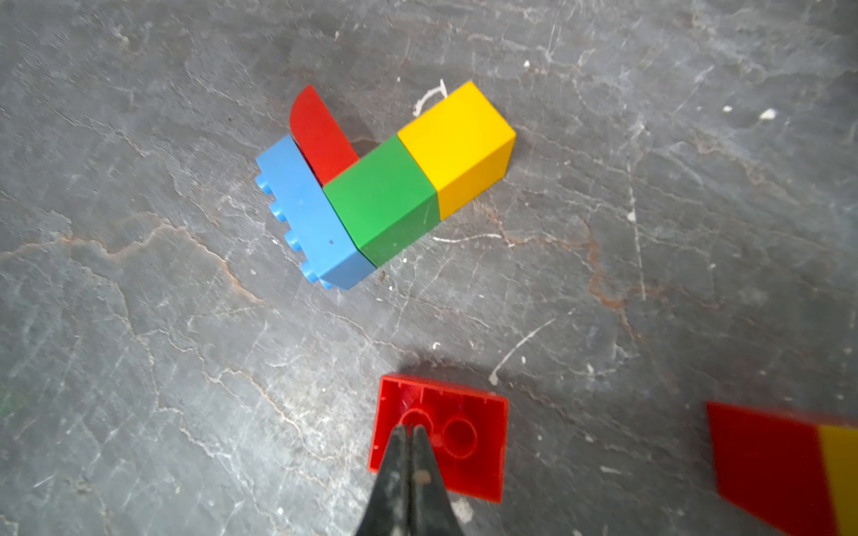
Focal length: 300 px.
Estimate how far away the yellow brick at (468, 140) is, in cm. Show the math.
True span ~ 3.8 cm
Opposite edges: (424, 173), (502, 117)
Apparent span = sqrt((502 - 424)**2 + (173 - 117)**2) = 96 px
Depth = focal length * true span / apparent span = 300 * 3.8 / 96 = 11.9 cm
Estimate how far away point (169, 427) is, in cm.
14.7
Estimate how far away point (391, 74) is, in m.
0.172
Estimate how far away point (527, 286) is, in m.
0.137
